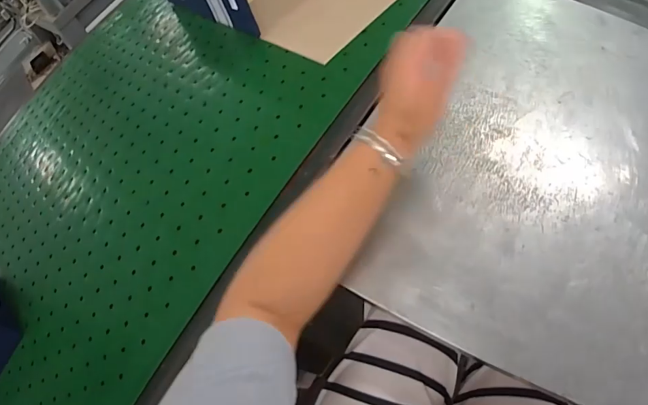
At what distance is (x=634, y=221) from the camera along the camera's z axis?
1.327 feet

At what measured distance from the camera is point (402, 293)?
0.446 m

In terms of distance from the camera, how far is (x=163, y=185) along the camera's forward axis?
58.6 cm

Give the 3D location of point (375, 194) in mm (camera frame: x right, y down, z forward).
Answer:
(49, -7, 394)

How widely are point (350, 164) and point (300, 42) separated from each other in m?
0.355

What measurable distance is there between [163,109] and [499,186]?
1.781 feet

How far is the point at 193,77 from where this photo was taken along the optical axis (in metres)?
0.687

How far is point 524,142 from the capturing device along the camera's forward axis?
19.27 inches

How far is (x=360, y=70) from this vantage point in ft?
1.972

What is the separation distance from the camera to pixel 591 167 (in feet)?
1.475

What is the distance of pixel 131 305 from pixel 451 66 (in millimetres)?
483

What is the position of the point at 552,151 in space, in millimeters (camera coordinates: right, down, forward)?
(291, -62, 472)

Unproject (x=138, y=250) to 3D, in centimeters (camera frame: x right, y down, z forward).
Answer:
(-26.0, 6.9, 54.2)

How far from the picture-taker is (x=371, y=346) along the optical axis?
51.8cm

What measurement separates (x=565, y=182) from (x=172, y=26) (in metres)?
0.802

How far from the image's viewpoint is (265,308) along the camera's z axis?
0.395 metres

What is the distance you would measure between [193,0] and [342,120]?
46.8 cm
